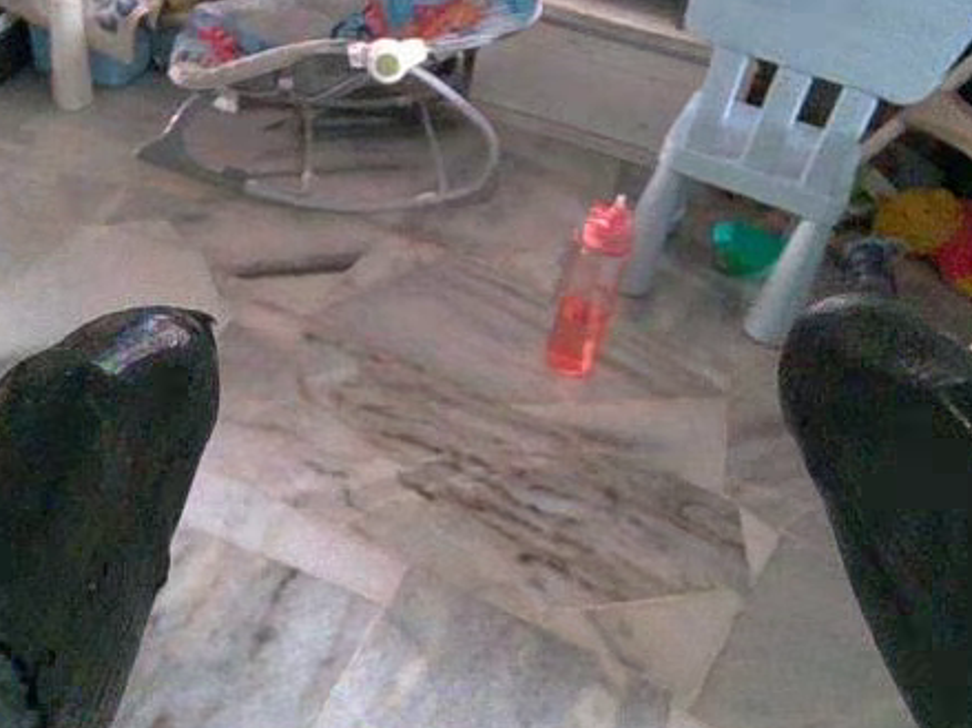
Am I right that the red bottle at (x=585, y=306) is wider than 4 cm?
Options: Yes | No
Yes
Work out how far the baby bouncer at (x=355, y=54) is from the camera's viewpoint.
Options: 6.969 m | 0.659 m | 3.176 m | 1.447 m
1.447 m
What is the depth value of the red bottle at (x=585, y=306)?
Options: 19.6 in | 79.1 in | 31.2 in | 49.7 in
49.7 in
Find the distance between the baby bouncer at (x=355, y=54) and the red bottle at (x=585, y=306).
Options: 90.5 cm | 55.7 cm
55.7 cm
